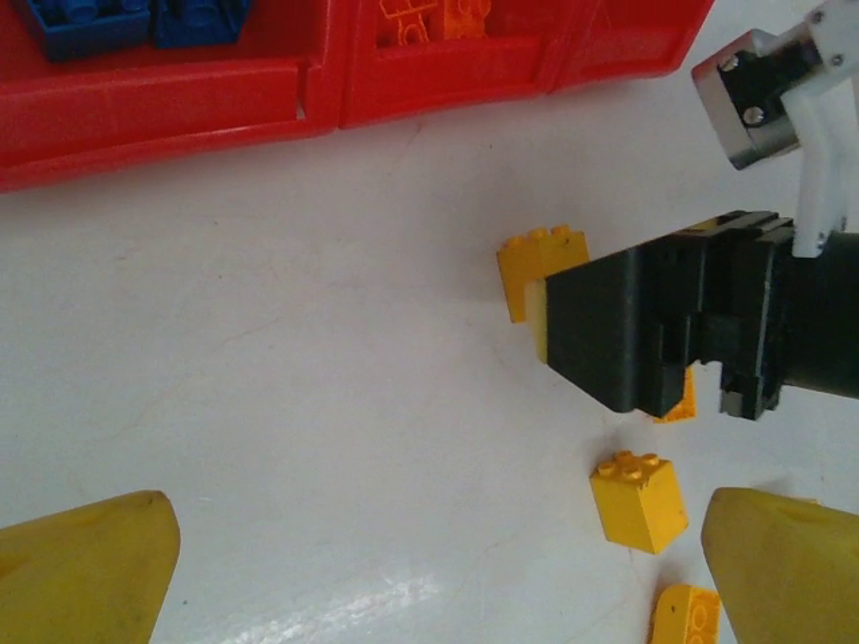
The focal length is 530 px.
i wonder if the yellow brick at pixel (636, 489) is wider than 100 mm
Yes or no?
no
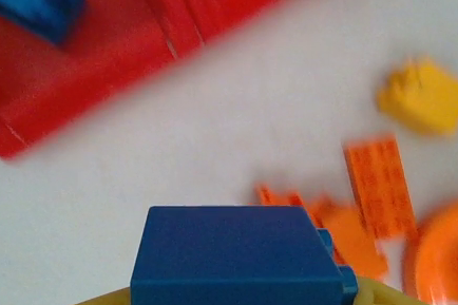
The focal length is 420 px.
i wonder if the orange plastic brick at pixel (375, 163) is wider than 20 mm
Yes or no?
yes
